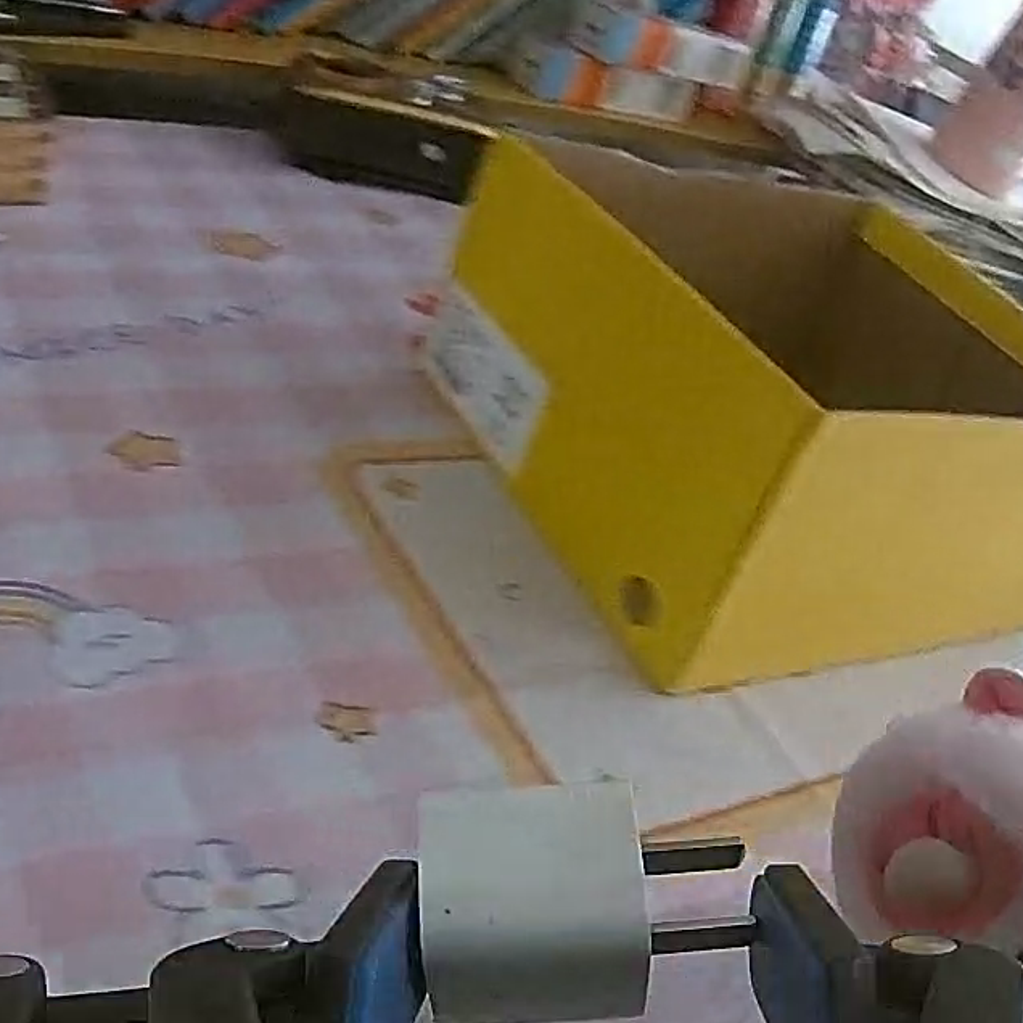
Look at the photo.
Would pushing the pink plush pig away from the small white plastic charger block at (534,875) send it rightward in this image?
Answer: yes
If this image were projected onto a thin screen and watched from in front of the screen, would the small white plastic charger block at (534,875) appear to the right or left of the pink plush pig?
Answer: left
